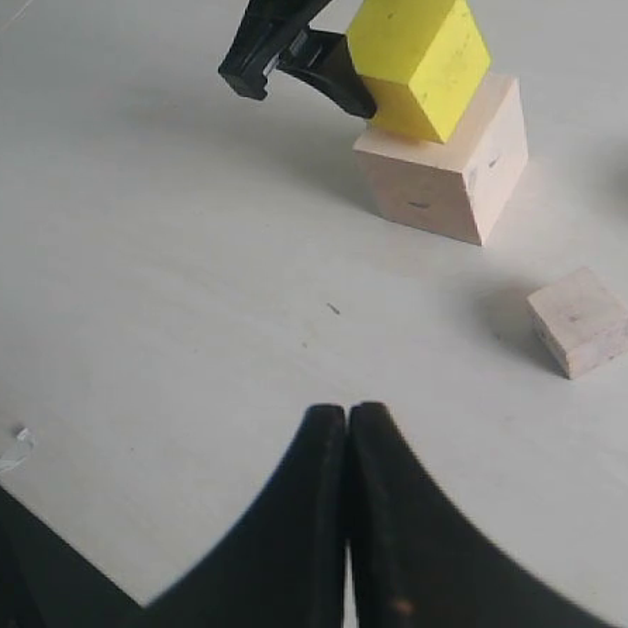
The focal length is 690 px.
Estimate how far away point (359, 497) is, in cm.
9.2
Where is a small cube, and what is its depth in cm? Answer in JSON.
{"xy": [580, 321], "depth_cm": 37.8}
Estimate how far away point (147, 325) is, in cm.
53.9
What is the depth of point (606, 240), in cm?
44.5
